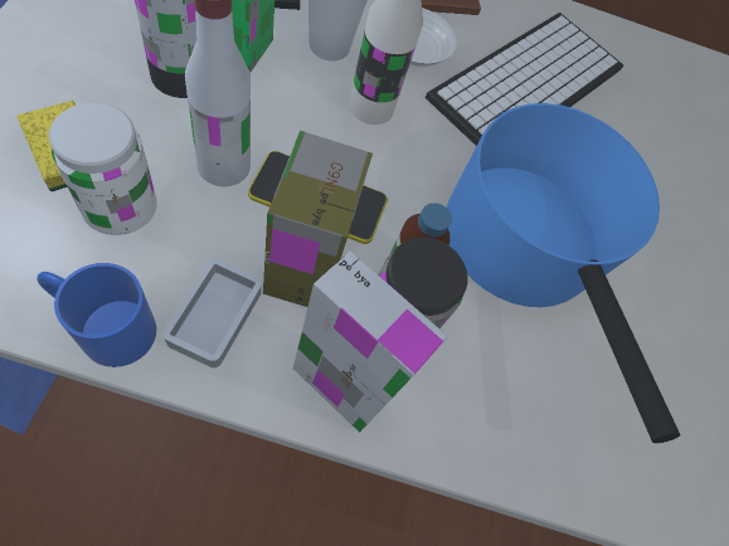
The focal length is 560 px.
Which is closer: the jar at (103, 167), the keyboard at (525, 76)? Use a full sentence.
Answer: Of the jar at (103, 167) and the keyboard at (525, 76), the lower depth value goes to the jar.
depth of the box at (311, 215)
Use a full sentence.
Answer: The camera is separated from the box at (311, 215) by 448 mm.
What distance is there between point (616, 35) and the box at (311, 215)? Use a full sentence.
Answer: Measured in 3D, the distance from point (616, 35) to the box at (311, 215) is 700 mm.
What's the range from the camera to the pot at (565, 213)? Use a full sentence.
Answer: From where the picture was taken, the pot at (565, 213) is about 700 mm away.
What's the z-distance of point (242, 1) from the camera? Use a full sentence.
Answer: From the look of it, point (242, 1) is 620 mm from the camera.
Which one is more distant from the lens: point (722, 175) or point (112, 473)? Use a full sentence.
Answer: In this photo, of point (722, 175) and point (112, 473), the more distant one is point (112, 473).
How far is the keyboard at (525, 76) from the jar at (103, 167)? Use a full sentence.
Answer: The segment joining the keyboard at (525, 76) and the jar at (103, 167) has a length of 571 mm.
